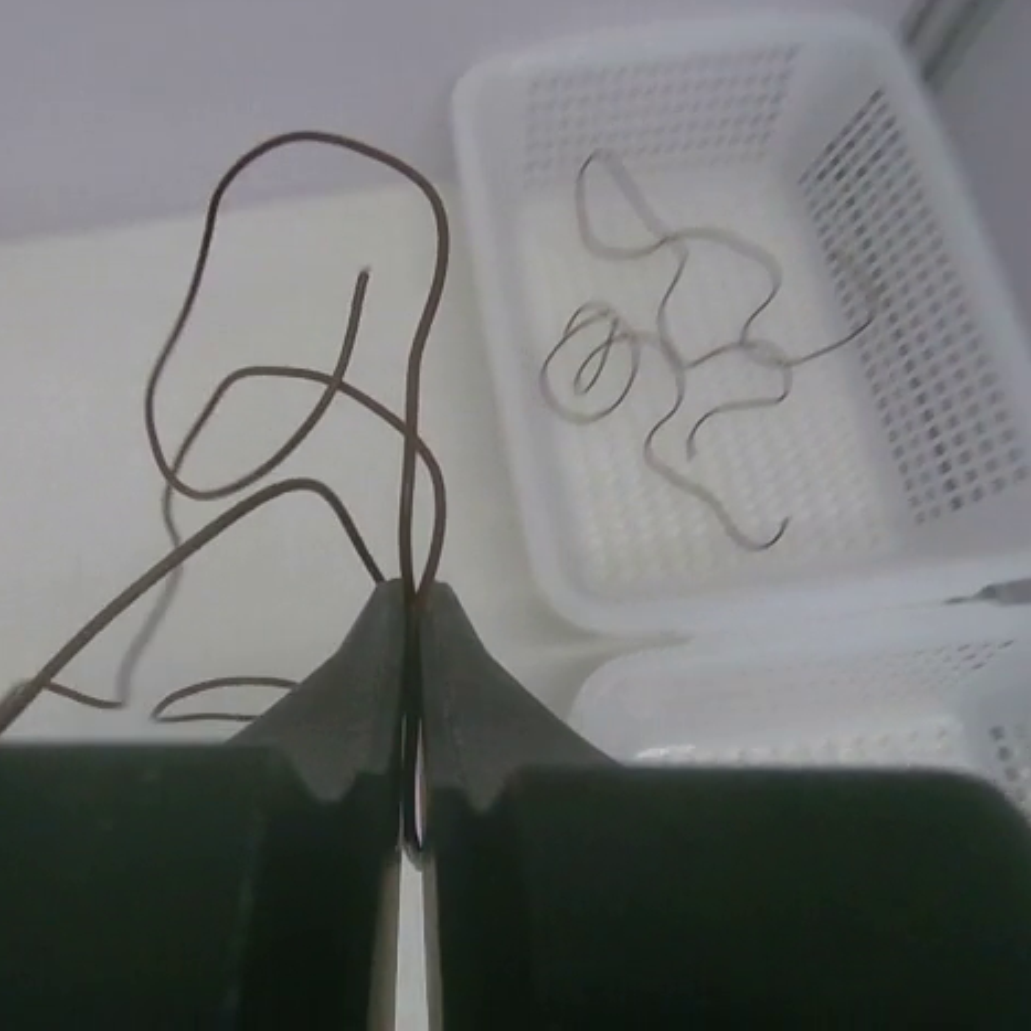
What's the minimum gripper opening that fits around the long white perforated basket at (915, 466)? 28.0 cm.
